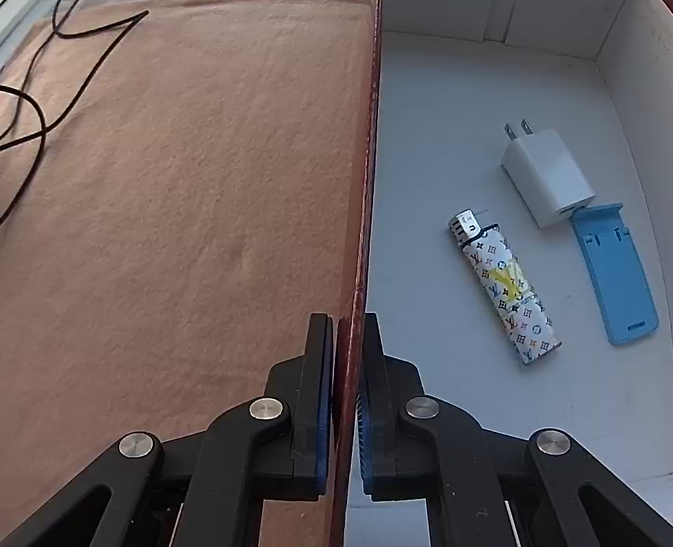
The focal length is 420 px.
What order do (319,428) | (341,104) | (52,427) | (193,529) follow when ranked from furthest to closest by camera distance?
(341,104) > (52,427) > (319,428) > (193,529)

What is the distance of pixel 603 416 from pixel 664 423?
46 mm

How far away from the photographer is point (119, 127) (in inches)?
9.48

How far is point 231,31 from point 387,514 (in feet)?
1.059

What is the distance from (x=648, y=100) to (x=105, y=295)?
346mm

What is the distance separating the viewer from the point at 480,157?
0.740 feet

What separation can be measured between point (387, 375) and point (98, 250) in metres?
0.190

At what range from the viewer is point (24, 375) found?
0.183 m

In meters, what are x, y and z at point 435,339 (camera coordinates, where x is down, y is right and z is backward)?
(0.031, 0.045, -0.190)

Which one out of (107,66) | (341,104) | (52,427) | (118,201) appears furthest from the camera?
(107,66)

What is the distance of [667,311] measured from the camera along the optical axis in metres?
0.189

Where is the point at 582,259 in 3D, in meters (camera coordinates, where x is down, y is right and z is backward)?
(-0.004, 0.134, -0.202)

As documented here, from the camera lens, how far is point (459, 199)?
0.709 feet

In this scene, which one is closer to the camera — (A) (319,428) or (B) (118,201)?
(A) (319,428)

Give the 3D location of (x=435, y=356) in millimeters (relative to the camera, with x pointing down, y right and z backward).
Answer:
(39, 45, -188)

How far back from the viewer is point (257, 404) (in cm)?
8.3

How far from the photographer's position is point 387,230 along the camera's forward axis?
0.688 feet

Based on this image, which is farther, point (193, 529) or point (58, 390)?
point (58, 390)

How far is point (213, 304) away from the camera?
199 millimetres

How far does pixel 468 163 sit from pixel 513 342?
10.3 centimetres

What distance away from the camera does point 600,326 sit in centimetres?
18.9

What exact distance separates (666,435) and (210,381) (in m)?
0.240
